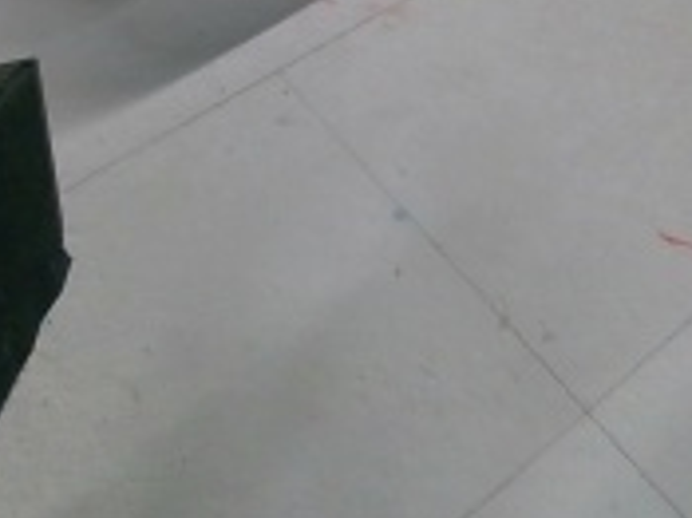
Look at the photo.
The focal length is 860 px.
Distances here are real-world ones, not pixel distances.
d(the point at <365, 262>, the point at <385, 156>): 0.025 m
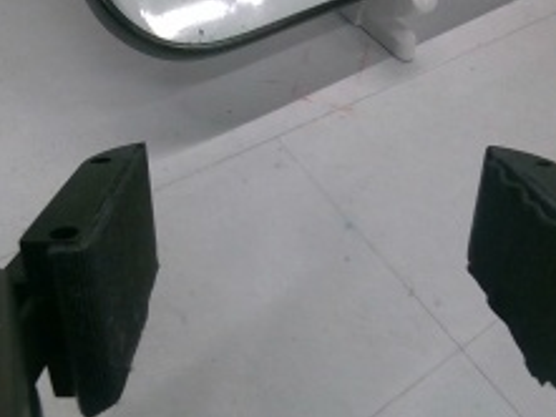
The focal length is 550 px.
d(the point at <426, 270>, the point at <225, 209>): 0.065 m
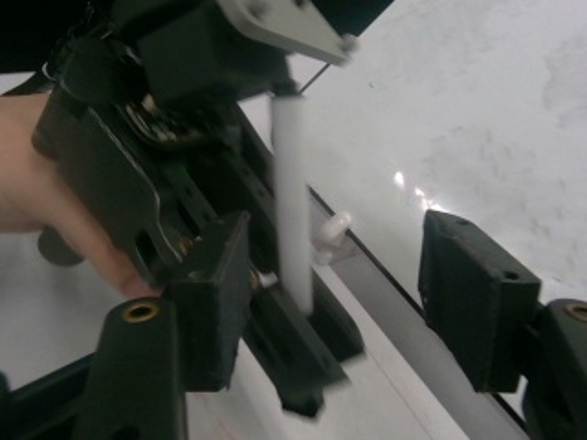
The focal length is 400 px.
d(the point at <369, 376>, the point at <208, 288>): 0.175 m
